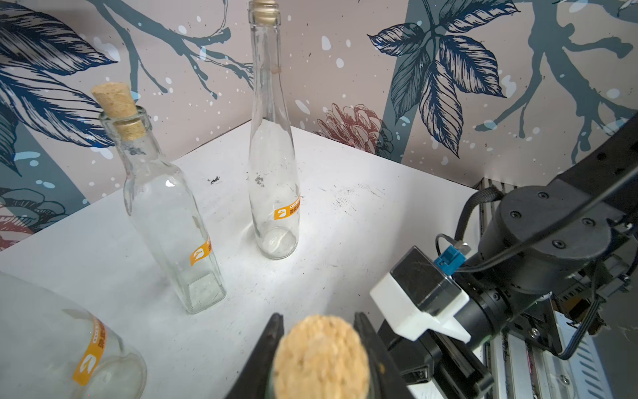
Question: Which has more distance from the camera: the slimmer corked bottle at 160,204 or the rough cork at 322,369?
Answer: the slimmer corked bottle

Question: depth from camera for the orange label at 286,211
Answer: 32 cm

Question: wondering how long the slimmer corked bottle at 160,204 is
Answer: 27 cm

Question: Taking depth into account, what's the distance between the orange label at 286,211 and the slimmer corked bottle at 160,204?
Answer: 15 cm

